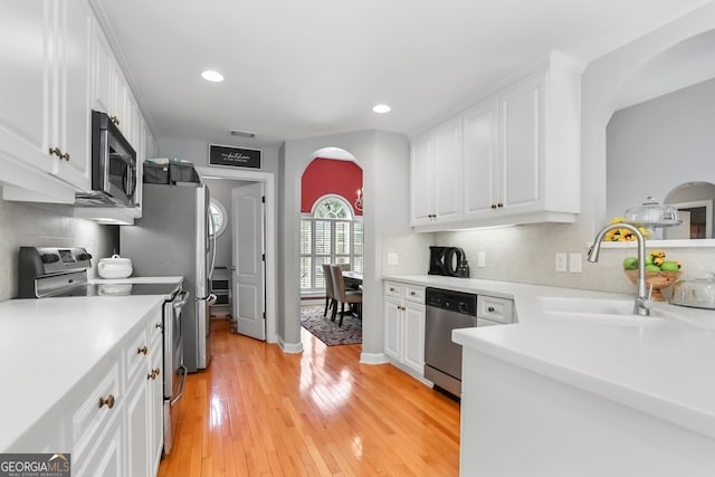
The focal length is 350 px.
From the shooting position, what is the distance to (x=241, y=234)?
15.5 ft

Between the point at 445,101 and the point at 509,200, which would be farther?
the point at 445,101

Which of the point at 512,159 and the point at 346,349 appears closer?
the point at 512,159

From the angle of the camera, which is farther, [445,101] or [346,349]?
[346,349]

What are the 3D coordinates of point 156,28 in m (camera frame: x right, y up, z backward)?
(-1.15, 1.21, -2.02)

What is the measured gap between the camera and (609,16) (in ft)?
6.20

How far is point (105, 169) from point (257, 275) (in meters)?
2.88

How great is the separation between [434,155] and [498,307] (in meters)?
1.67

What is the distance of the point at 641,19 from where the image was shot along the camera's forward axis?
1.92 metres

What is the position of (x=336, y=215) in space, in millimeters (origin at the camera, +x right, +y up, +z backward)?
(-423, 480, -7195)

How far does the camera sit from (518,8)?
5.98ft

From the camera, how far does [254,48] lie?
7.27 feet

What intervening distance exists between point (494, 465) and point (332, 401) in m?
1.97

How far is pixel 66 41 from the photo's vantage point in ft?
4.72

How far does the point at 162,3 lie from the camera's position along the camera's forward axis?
71.4 inches

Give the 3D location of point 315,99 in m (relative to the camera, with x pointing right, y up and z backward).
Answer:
(-0.36, 1.18, -2.98)

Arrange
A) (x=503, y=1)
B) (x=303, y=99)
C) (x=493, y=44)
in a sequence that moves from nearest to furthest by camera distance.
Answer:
(x=503, y=1) → (x=493, y=44) → (x=303, y=99)

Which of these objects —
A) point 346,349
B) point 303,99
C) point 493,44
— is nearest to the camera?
point 493,44

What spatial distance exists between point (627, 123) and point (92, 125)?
13.0ft

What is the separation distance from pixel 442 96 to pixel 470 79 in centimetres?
33

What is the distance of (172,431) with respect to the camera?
212cm

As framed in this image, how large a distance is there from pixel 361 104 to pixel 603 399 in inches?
112

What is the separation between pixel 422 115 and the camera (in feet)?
10.9
